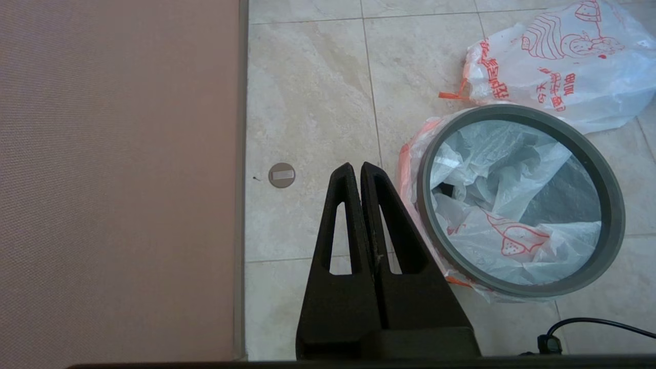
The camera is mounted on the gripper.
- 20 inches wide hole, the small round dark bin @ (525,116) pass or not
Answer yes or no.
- yes
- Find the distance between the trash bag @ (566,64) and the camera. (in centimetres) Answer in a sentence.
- In this image, the depth of the trash bag @ (566,64) is roughly 71.4 centimetres.
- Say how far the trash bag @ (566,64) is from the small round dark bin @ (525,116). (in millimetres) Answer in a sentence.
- As the crow flies, the trash bag @ (566,64) to the small round dark bin @ (525,116) is 403 millimetres.
